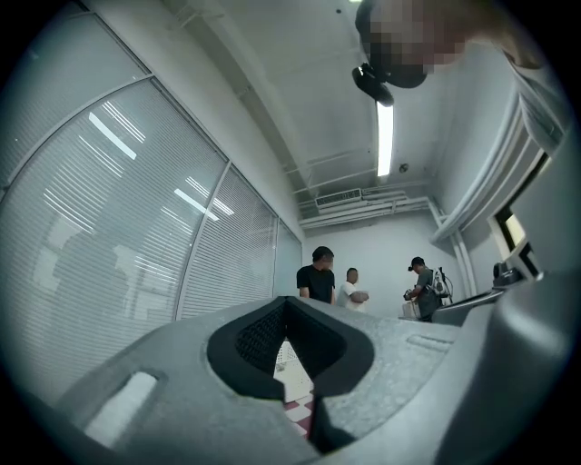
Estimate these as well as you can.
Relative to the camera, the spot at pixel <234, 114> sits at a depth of 4.6 feet.
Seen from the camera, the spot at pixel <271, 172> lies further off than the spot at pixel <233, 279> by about 3.5 feet.
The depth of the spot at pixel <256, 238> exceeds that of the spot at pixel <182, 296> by 2.8 feet.
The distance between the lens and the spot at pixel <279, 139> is 7.0 feet.
